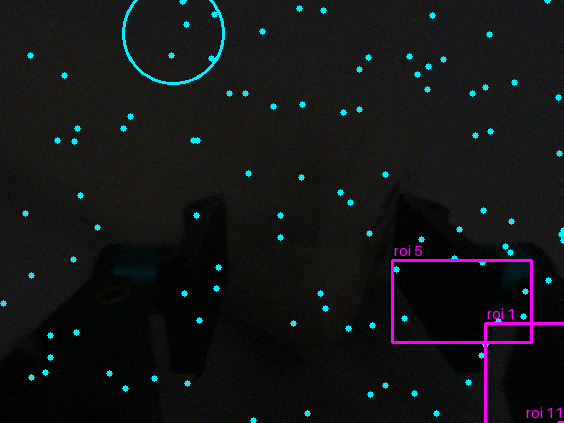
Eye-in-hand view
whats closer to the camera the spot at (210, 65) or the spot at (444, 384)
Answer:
The spot at (444, 384), by the look of it.
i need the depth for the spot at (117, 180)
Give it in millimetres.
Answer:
Somewhere near 99 mm.
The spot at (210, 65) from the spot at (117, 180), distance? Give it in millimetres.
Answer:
Somewhere around 50 mm.
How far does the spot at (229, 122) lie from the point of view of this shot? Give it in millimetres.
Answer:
I'd say 106 mm.
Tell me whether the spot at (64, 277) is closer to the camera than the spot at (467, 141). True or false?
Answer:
True.
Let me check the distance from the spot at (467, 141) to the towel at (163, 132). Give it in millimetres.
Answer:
104 mm
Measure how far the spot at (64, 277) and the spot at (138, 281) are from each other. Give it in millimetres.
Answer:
Approximately 60 mm.
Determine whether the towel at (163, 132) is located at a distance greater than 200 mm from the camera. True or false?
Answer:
False.
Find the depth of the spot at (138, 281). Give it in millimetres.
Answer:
It's roughly 67 mm from the lens.
